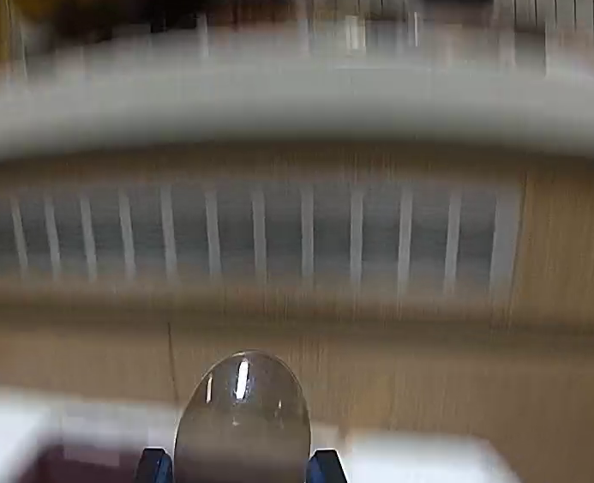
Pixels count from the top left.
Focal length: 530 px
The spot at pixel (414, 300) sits 41.2 centimetres from the camera.
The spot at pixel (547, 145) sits 36.4 centimetres from the camera.
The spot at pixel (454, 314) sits 41.2 centimetres from the camera.
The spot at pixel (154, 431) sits 46.4 centimetres from the camera.
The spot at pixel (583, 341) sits 40.6 centimetres from the camera.
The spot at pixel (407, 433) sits 44.8 centimetres from the camera.
